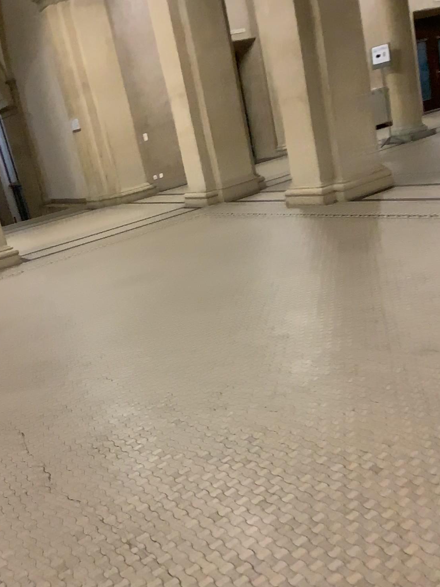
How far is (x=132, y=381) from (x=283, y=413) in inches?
42.3

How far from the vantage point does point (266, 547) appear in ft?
6.54

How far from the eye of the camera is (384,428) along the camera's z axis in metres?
2.52

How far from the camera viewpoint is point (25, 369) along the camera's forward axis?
4.11 metres

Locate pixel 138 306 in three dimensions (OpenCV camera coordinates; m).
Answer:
(-0.64, 0.11, 4.94)

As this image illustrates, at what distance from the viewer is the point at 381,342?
335cm

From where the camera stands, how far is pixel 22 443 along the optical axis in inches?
121

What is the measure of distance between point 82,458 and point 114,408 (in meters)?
0.49

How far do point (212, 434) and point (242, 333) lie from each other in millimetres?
1218

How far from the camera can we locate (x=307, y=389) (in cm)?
299

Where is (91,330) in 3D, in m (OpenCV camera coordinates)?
(-0.95, 0.27, 4.62)

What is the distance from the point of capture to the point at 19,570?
2115 mm

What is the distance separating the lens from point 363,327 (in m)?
3.60

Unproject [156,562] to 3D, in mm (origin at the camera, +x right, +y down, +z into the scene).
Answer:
(-207, 871, 2023)

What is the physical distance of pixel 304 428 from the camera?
2.65 meters

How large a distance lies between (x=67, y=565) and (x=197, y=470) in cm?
63
